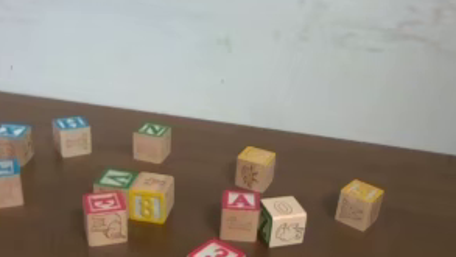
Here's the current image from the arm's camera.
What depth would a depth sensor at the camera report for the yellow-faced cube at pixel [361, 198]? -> 44.4 cm
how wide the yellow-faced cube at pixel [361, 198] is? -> 3.5 cm
